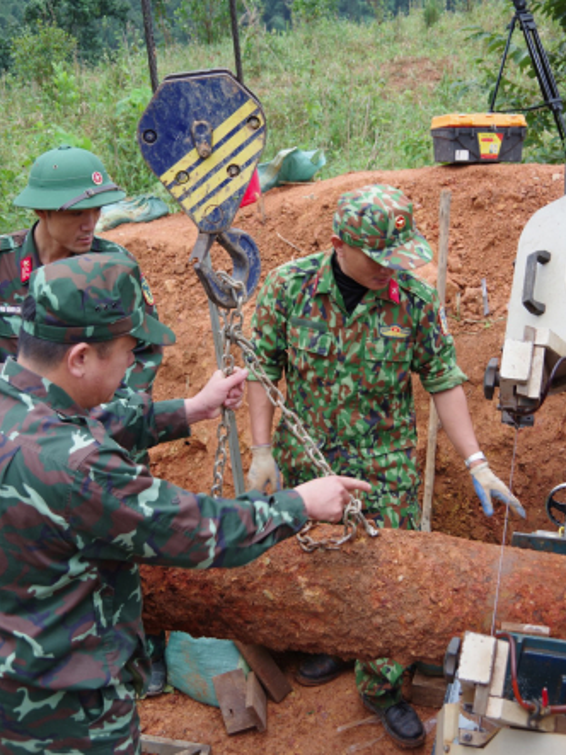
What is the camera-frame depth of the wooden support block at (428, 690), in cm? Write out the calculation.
Edges: (410, 686), (445, 693)
True size parallel to the image plane ≈ 15.9 cm
Size in the image = √((445 − 410)² + (693 − 686)²) = 36 px
Focal length ≈ 770 px
Distance = focal length × true size ÷ size in the image = 770 × 15.9 ÷ 36 = 340.1 cm
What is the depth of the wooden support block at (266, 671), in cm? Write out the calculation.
Edges: (239, 641), (280, 702)
True size parallel to the image plane ≈ 33.6 cm
Size in the image = √((280 − 239)² + (702 − 641)²) = 73 px
Distance = focal length × true size ÷ size in the image = 770 × 33.6 ÷ 73 = 354.4 cm
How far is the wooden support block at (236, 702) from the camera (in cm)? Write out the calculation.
Edges: (232, 670), (249, 729)
True size parallel to the image plane ≈ 27.5 cm
Size in the image = √((249 − 232)² + (729 − 670)²) = 61 px
Distance = focal length × true size ÷ size in the image = 770 × 27.5 ÷ 61 = 347.1 cm
